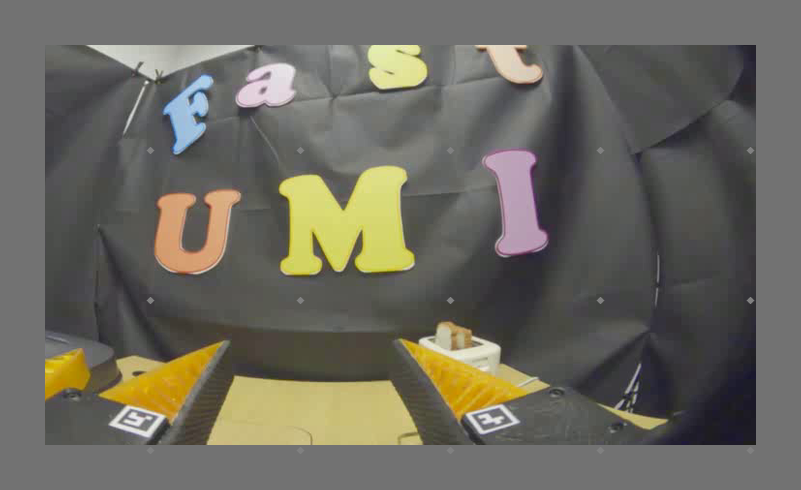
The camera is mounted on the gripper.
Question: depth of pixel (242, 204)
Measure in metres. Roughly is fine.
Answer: Roughly 0.86 meters.

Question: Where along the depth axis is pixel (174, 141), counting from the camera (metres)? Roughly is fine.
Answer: Roughly 0.94 meters.

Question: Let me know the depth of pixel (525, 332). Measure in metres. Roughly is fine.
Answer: Roughly 0.79 meters.

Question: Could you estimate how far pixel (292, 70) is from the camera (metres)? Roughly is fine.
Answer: Roughly 0.95 meters.

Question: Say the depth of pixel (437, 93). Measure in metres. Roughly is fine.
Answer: Roughly 0.88 meters.

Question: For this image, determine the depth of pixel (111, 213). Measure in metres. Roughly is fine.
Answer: Roughly 0.85 meters.

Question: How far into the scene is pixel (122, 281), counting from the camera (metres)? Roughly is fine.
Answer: Roughly 0.80 meters.

